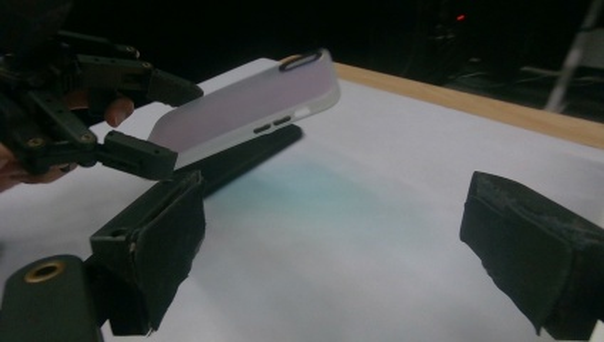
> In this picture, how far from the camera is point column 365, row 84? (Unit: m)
Estimated at 0.540 m.
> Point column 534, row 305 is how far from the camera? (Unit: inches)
Point column 534, row 305 sits about 2.7 in away.
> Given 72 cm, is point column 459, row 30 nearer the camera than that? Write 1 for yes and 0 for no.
0
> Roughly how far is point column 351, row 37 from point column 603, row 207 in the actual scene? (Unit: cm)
It's about 143.6 cm.
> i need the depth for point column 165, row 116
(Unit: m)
It's about 0.262 m away.
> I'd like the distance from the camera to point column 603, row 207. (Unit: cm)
Estimated at 25.7 cm.
